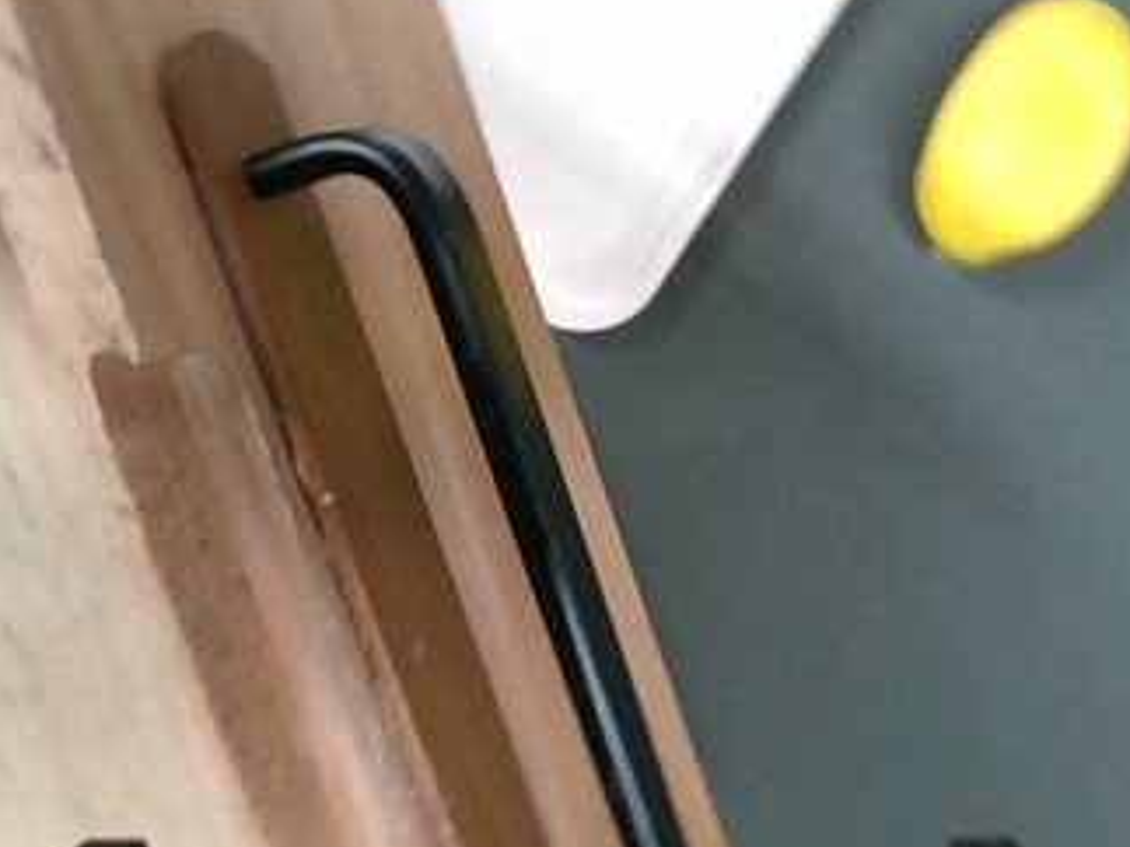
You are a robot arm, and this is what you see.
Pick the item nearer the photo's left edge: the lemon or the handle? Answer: the handle
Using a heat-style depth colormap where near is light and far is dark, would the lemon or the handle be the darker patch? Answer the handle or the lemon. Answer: the lemon
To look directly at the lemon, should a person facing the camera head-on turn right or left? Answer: left
